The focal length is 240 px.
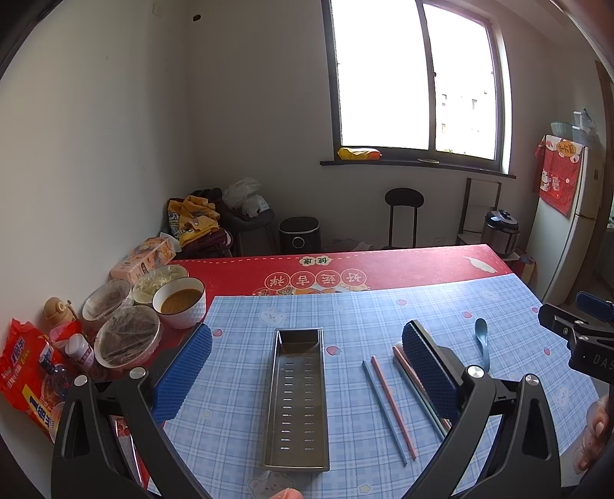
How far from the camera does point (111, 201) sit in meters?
0.627

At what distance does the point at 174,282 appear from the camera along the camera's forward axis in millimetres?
575

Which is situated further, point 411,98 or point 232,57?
point 411,98

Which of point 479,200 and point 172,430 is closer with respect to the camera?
point 172,430

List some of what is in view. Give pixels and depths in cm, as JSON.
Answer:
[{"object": "long metal utensil tray", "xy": [297, 399], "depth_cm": 36.1}, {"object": "pink chopstick", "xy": [394, 407], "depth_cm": 32.3}, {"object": "blue spoon", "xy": [482, 341], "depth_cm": 38.7}, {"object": "red tablecloth", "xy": [383, 264], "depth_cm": 71.0}]

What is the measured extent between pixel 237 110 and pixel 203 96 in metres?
0.248

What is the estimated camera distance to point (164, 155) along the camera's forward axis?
3.096ft

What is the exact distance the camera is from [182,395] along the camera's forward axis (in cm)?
7.7

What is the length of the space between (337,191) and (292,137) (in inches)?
16.51

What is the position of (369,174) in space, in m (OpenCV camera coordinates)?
(0.390, -0.484, 1.332)

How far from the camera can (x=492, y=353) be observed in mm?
366

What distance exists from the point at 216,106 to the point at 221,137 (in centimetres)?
21.0

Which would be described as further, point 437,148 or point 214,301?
point 437,148

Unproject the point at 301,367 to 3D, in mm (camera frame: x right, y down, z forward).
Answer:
(-8, 218, 423)

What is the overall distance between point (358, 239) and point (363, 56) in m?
1.248

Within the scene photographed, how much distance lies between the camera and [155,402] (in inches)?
2.37

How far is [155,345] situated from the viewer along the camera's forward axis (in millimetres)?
413

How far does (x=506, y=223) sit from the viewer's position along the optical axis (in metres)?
1.063
